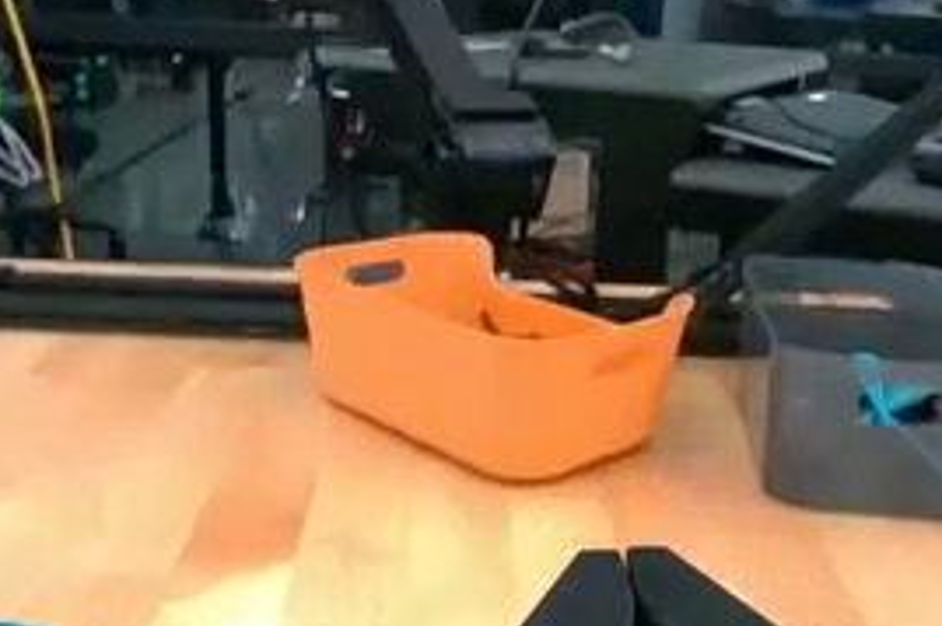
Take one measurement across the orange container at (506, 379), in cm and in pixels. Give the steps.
Actual size ≈ 20.0 cm
Opposite edges: (302, 302), (658, 407)
Size in the image = √((658 - 302)² + (407 - 302)²) = 371 px
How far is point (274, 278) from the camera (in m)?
0.86
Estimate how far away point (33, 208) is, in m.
2.19
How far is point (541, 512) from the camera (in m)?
0.54
